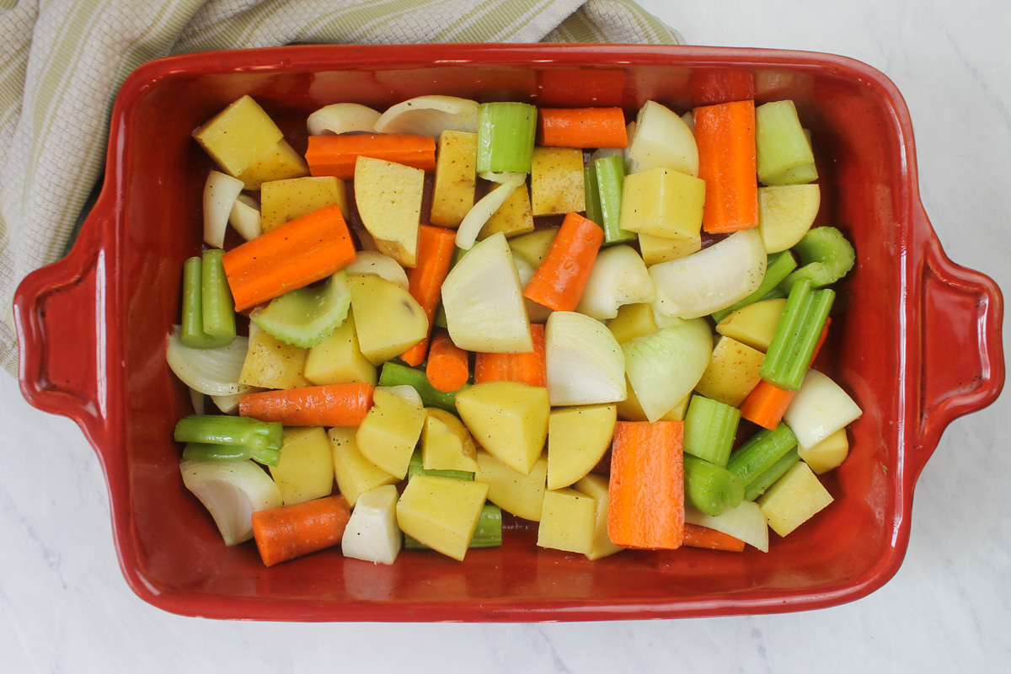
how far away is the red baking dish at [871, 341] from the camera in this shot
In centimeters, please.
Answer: approx. 32.5 cm
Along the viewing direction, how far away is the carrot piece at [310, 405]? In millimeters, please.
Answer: approx. 325 mm
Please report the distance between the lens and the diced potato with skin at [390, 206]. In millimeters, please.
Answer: approx. 325 mm
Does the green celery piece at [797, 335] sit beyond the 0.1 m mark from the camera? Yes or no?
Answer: yes
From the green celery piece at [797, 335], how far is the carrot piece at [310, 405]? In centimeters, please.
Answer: approx. 19.7 cm
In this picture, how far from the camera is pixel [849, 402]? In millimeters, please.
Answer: approx. 329 mm
